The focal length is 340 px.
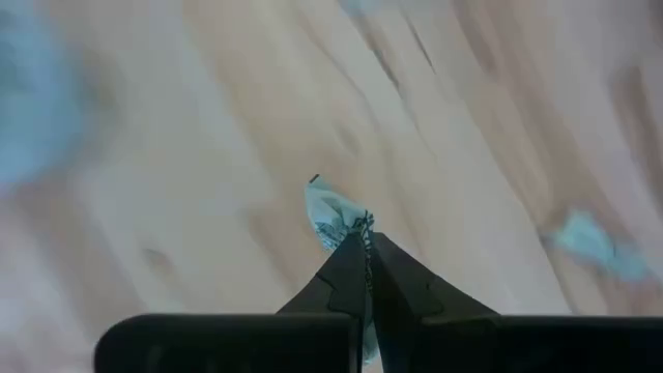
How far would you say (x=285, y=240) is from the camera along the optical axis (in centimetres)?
17.8

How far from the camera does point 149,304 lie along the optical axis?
0.180m

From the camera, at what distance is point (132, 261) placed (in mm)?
178

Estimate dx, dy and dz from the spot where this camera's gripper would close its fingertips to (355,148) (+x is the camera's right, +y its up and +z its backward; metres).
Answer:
(0.001, 0.039, -0.065)

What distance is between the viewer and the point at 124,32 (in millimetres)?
168

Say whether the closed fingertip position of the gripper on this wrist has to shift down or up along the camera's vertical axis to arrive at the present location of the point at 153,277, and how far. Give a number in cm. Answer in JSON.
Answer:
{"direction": "down", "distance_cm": 2.9}

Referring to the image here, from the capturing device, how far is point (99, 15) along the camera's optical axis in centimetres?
16.7

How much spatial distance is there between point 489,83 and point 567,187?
0.228 feet

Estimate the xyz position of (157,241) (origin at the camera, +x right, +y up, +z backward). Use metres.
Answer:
(-0.093, -0.028, -0.177)

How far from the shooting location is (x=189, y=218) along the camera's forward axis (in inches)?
6.95

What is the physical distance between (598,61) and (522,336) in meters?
0.198

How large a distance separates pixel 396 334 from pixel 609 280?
0.584 feet

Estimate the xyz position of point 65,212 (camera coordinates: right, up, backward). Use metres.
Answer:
(-0.141, -0.013, -0.175)

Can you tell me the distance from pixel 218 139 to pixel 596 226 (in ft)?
0.666

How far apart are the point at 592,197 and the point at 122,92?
0.253m

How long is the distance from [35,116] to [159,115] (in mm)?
60

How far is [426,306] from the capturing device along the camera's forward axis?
2.42 inches

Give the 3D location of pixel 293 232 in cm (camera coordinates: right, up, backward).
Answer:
(-2.1, -2.3, -17.8)

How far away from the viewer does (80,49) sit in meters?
0.169

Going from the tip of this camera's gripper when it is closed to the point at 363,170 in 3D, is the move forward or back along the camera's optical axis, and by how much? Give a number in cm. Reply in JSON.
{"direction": "forward", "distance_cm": 6.6}

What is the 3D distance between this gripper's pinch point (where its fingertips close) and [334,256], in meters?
0.025

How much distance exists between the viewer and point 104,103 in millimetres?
171
